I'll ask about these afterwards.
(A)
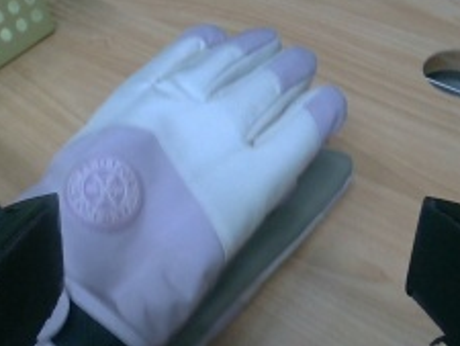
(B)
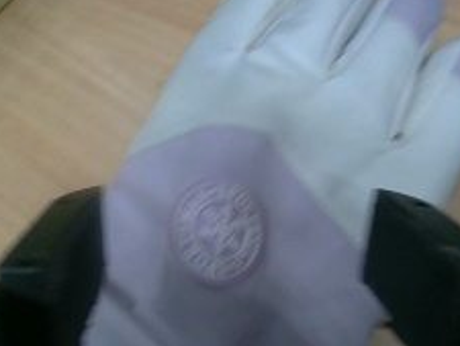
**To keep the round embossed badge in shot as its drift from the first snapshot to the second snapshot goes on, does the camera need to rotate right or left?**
right

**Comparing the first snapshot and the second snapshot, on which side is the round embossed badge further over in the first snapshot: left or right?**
left

